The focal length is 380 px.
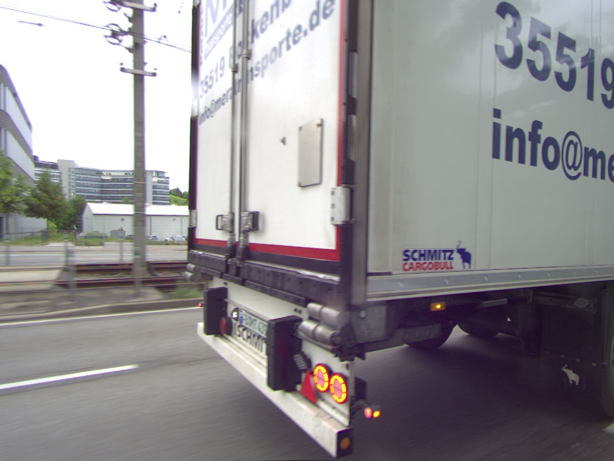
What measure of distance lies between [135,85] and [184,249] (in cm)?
55

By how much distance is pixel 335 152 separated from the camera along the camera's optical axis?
4.72 feet

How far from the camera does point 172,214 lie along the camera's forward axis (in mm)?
1042

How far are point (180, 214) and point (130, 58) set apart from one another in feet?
1.60

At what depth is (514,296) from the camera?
85.8 inches

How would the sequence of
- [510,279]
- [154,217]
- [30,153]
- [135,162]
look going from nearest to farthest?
[135,162]
[154,217]
[510,279]
[30,153]

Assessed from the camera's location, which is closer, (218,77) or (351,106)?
(218,77)

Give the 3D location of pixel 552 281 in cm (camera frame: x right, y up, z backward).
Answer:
(153, -31, -239)

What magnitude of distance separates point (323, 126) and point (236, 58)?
0.44m

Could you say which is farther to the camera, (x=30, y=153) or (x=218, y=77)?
(x=30, y=153)

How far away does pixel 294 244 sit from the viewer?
4.79ft

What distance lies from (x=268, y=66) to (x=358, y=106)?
0.51 m

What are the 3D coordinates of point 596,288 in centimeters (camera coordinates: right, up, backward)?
(204, -39, -271)

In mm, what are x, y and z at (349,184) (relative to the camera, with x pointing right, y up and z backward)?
(166, 176, -1510)

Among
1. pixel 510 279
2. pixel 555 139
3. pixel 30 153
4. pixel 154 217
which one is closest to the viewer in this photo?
pixel 154 217

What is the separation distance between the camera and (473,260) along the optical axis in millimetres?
2031

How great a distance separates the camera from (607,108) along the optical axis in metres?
2.77

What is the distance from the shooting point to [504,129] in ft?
6.97

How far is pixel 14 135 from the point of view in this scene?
123ft

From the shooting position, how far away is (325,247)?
56.1 inches

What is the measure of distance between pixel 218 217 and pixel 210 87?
0.42m

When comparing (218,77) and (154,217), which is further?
(218,77)

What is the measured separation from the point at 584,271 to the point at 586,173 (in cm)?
65
